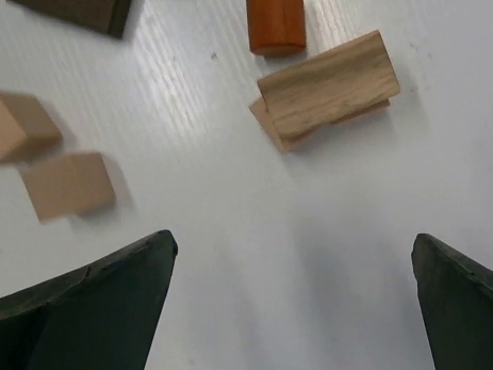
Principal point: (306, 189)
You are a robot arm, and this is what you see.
what's the x/y/z offset of the orange cylinder from the fingertips in cm? camera axes: x right, y down, z forward
Answer: [-1.0, -10.5, 5.2]
